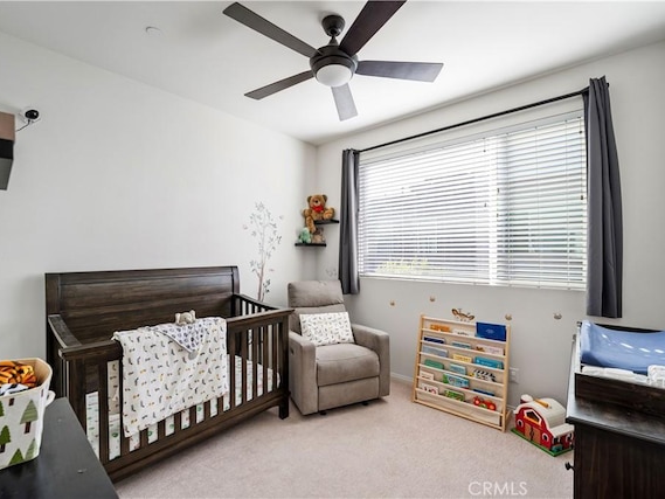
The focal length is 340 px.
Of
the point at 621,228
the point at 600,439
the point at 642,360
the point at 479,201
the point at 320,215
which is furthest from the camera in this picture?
the point at 320,215

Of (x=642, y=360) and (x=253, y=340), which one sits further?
(x=253, y=340)

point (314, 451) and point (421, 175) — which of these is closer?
point (314, 451)

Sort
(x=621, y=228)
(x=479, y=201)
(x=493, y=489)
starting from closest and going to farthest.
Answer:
(x=493, y=489) < (x=621, y=228) < (x=479, y=201)

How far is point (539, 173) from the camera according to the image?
2.58m

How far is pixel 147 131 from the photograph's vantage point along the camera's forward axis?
2.63m

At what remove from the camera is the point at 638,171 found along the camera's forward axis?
2200mm

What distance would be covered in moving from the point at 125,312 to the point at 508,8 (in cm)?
306

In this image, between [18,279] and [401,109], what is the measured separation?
123 inches

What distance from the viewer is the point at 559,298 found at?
8.16 ft

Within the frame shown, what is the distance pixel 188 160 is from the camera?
2.88 m

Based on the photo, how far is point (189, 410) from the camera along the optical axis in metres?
2.03

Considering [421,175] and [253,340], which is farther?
[421,175]

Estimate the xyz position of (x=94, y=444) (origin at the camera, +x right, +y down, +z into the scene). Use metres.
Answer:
(-1.20, 0.98, 1.67)

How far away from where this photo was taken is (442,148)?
122 inches

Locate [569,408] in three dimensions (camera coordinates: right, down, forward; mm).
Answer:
(797, 535, 1143)

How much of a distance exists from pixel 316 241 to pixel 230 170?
1.23 m

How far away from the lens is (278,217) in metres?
3.68

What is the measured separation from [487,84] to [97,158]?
2.98 metres

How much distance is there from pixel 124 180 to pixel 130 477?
195cm

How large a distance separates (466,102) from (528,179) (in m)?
0.87

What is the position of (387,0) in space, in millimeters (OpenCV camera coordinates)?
(221, -1009, 1368)

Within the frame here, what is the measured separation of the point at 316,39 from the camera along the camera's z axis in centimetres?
207
